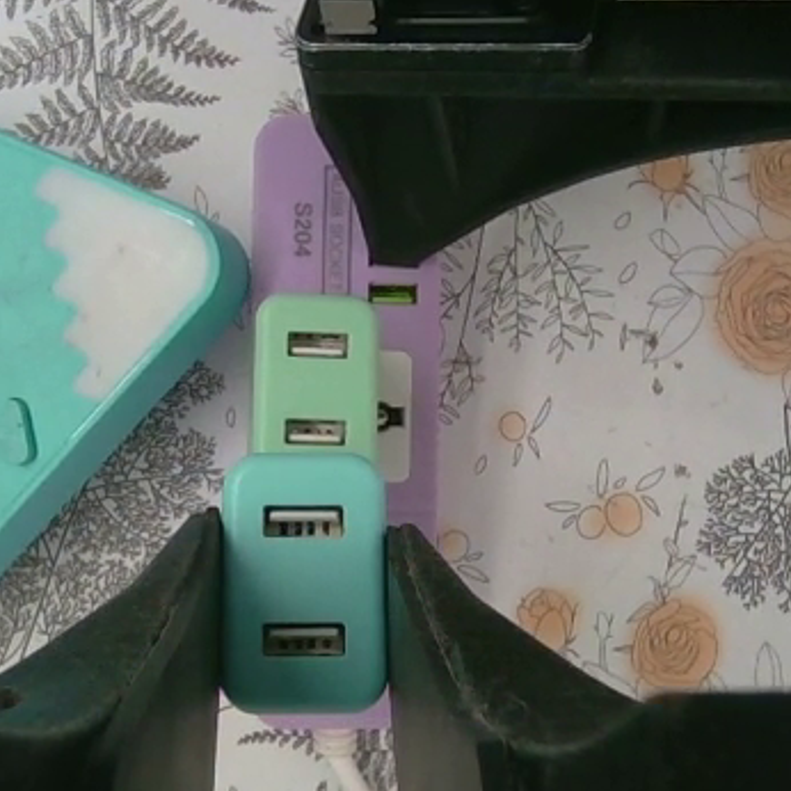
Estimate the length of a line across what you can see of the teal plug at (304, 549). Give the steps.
True span ≈ 3.9 cm
Opposite edges: (304, 456), (304, 712)
Span in pixels = 712 - 456 = 256 px
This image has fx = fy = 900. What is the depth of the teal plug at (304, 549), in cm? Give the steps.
Depth = focal length × true span / span in pixels = 900 × 3.9 / 256 = 13.7 cm
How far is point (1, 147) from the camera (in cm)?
21.5
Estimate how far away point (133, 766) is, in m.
0.067
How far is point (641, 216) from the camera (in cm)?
26.7
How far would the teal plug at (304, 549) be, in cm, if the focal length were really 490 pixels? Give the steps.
Depth = focal length × true span / span in pixels = 490 × 3.9 / 256 = 7.5 cm
